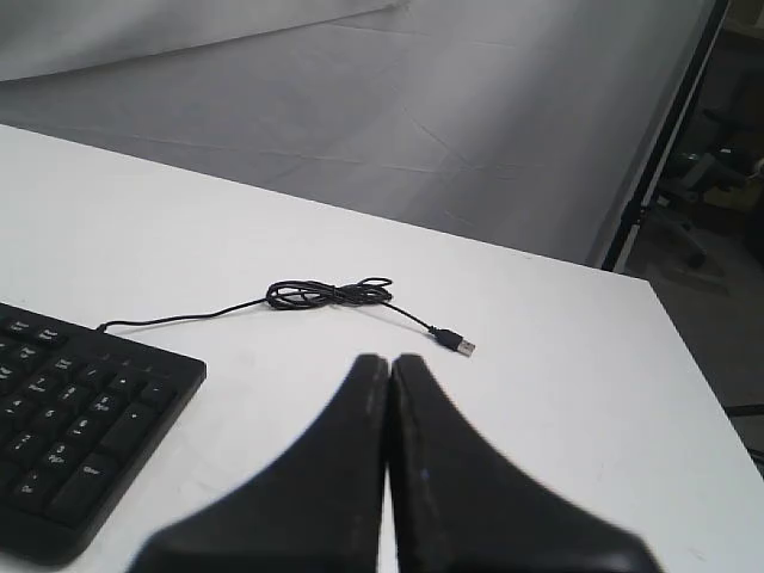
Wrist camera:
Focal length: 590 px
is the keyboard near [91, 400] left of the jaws yes
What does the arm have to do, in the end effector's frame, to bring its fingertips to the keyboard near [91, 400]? left by 0.166m / down by 0.119m / forward by 0.193m
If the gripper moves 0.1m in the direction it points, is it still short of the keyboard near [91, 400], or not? yes
